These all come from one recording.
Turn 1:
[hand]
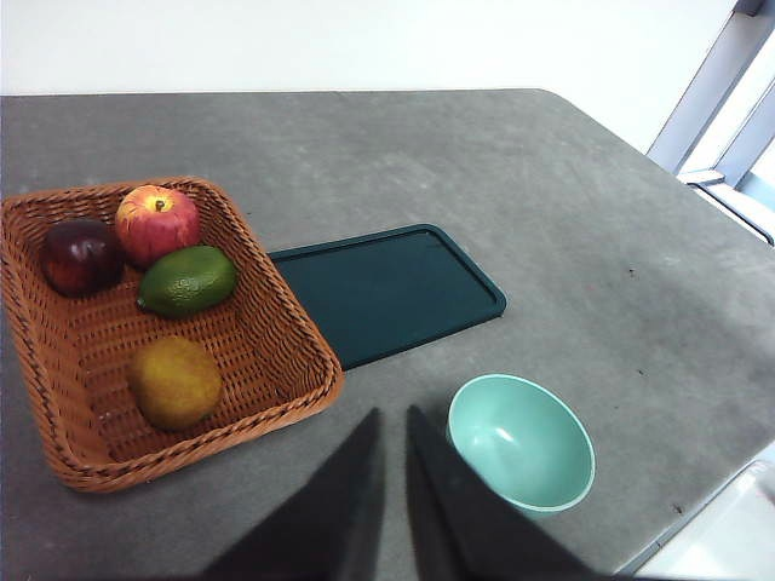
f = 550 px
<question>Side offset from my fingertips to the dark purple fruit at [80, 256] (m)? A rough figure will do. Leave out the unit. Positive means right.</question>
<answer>-0.25</answer>
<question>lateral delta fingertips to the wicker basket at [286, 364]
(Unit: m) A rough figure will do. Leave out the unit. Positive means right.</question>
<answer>-0.09</answer>
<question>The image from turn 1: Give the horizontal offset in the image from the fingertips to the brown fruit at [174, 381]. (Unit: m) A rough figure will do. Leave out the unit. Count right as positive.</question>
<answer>-0.16</answer>
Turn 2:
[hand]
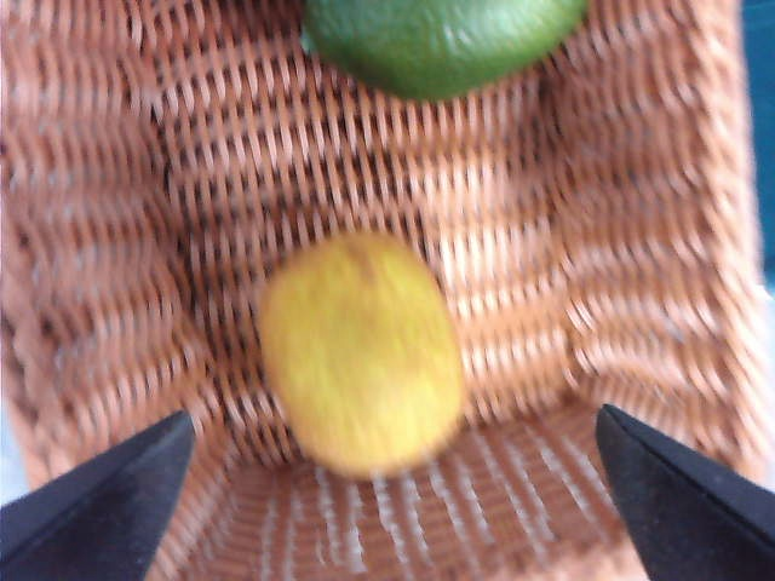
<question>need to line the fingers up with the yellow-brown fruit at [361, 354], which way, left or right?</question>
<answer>left</answer>
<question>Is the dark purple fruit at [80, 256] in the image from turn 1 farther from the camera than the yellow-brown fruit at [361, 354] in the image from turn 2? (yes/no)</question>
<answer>Yes.</answer>
